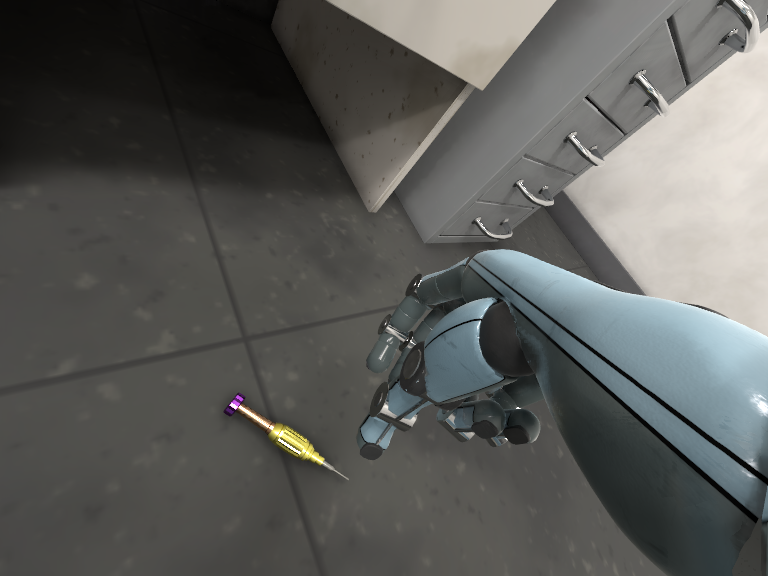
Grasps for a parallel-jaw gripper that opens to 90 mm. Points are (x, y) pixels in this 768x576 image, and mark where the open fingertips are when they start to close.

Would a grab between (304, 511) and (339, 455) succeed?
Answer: No

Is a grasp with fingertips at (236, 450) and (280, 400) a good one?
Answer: Yes

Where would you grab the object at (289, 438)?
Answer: [[276, 464], [299, 423]]

